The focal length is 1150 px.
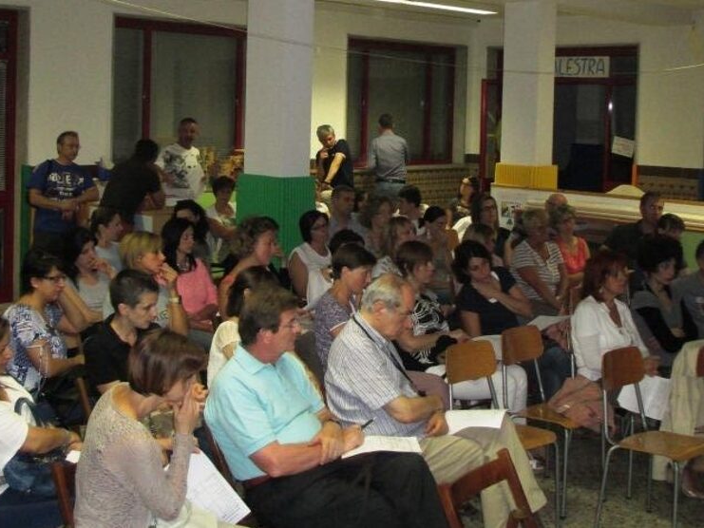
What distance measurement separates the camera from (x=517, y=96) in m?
11.8

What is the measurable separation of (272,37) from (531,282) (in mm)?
2736

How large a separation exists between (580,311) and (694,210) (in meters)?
5.91

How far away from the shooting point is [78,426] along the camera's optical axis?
498cm

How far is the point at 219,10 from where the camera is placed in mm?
11784

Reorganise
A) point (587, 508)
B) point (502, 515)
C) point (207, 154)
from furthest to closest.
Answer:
point (207, 154)
point (587, 508)
point (502, 515)

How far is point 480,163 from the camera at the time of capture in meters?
15.1

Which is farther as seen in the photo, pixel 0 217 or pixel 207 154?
pixel 207 154

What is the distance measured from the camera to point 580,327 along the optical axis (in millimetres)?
5720

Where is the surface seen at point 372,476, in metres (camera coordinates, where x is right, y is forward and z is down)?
(0.07, 4.00, 0.74)

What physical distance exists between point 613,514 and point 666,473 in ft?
1.44

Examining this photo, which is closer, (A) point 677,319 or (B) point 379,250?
(A) point 677,319

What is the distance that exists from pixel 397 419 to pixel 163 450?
3.05ft

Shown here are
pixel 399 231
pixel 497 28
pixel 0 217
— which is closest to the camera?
pixel 399 231

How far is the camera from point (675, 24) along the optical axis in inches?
518

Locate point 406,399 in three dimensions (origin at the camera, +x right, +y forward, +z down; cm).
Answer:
(20, 433, 51)

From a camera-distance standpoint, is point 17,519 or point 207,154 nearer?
point 17,519

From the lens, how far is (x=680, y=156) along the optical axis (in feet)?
44.6

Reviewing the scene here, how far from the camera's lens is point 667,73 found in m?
13.6

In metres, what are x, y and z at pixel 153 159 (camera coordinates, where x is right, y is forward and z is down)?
(-1.57, 9.10, -0.83)

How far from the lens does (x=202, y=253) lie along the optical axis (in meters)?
7.71

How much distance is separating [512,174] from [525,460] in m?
7.48

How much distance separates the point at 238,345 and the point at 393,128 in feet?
35.5
